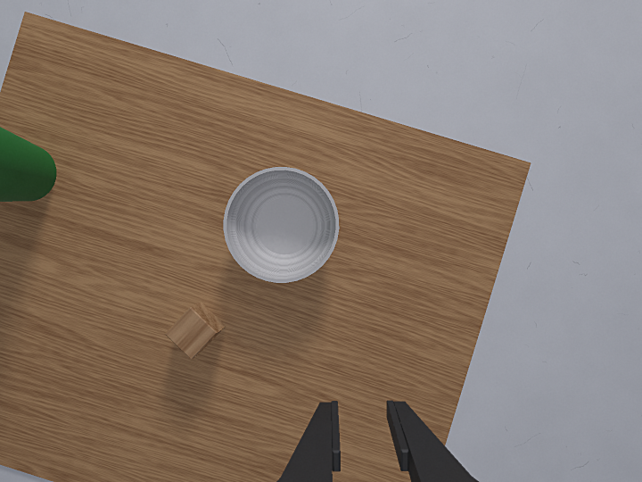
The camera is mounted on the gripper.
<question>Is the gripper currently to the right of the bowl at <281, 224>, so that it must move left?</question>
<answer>yes</answer>
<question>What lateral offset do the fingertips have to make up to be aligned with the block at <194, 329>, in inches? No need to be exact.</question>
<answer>left 5 inches</answer>
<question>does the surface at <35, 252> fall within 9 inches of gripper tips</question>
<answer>no</answer>
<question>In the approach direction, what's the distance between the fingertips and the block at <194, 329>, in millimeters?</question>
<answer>236 millimeters</answer>
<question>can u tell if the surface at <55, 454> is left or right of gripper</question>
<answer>left</answer>
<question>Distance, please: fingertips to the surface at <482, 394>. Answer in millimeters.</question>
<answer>322 millimeters</answer>
